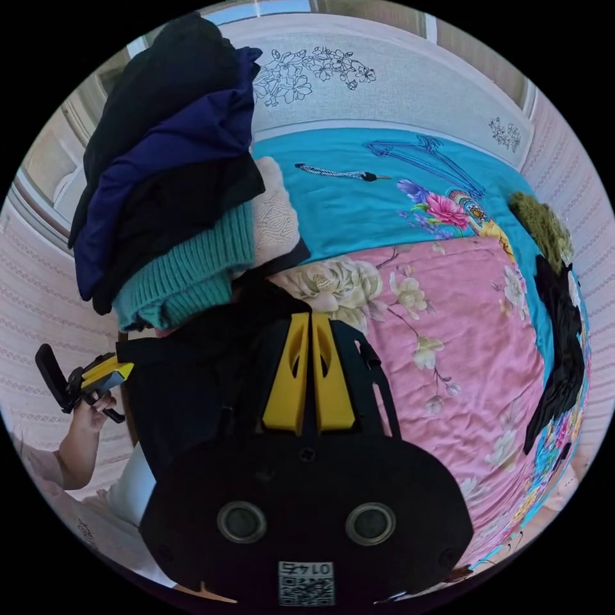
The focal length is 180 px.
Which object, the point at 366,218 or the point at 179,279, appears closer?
the point at 179,279

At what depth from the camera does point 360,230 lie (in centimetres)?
32.7

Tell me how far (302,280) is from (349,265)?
0.287 ft

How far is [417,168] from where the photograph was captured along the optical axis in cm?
39.0

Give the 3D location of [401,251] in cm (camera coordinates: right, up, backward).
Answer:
(18.3, 11.8, -30.8)

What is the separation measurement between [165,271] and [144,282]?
32 millimetres

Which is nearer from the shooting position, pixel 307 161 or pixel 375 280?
pixel 375 280

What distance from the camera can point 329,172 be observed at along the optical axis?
0.381 metres

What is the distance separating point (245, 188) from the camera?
0.452 feet

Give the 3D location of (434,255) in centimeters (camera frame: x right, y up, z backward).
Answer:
(25.9, 11.5, -30.1)

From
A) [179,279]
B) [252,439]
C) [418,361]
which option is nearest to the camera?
[252,439]

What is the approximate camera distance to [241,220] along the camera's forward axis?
6.33 inches

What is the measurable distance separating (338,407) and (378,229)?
1.185ft

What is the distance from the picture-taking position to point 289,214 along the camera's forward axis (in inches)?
8.64

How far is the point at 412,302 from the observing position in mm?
275

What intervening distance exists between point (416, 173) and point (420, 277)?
1.255 ft

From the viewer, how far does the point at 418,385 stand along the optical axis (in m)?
0.235

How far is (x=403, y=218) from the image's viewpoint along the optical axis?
0.339 m

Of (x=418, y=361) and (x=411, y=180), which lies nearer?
(x=418, y=361)

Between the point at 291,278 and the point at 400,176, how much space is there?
44.5 centimetres

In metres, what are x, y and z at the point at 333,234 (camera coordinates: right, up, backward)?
(0.053, 0.150, -0.326)

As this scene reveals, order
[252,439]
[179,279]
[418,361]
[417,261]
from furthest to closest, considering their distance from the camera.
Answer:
1. [417,261]
2. [418,361]
3. [179,279]
4. [252,439]

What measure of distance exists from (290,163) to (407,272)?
41.3 cm
